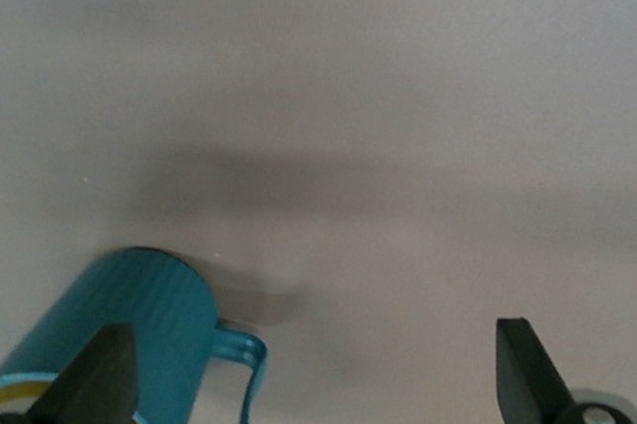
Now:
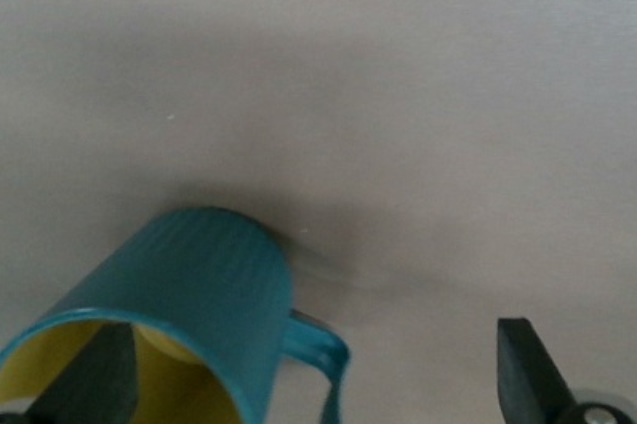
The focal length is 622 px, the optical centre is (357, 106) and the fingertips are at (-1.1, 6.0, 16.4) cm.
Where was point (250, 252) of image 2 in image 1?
[166, 285]
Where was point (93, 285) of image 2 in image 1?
[30, 346]
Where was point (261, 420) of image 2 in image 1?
out of view
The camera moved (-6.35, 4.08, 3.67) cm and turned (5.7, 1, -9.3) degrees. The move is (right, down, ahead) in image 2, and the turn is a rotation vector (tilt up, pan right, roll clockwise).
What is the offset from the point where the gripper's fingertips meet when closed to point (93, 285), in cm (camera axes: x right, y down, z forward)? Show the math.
Same point in image 1: (30, 346)
Lens distortion: small
Corrected for the turn = (30, 346) rotated by (-5.7, -1, 9.3) degrees = (-39, 362)
Parallax in x = -39 − 93 = -132 px
Pixels from centre = -39 − 357 = -396 px
Depth = (focal length × move right − pixels from centre × move ahead) ÷ parallax = (622 × (-6.35) − (-396) × 3.67) ÷ (-132) = (-3949.7 − (-1453.32)) ÷ (-132) = -2496.38 ÷ (-132) = 18.9 cm
Right of the camera = (x − centre x) × depth ÷ focal length = (93 − 357) × 18.9 ÷ 622 = -8.0 cm
Down from the camera = (y − centre y) × depth ÷ focal length = (285 − 106) × 18.9 ÷ 622 = 5.4 cm
Offset = (right, down, depth) − fingertips = (-8.0, 5.4, 18.9) − (-1.1, 6.0, 16.4) = (-6.9, -0.6, 2.5) cm
If I closed now, would that point be between the fingertips? no
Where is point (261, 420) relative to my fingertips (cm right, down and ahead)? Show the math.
Same point in image 1: out of view, so can't triangulate
Depth ≈ 17.9 cm
Right of the camera = (x − centre x) × depth ÷ focal length = (261 − 357) × 17.9 ÷ 622 = -2.8 cm
Down from the camera = (y − centre y) × depth ÷ focal length = (420 − 106) × 17.9 ÷ 622 = 9.0 cm
Offset = (right, down, depth) − fingertips = (-2.8, 9.0, 17.9) − (-1.1, 6.0, 16.4) = (-1.7, 3.0, 1.5) cm
If I closed now, would that point be between the fingertips? no
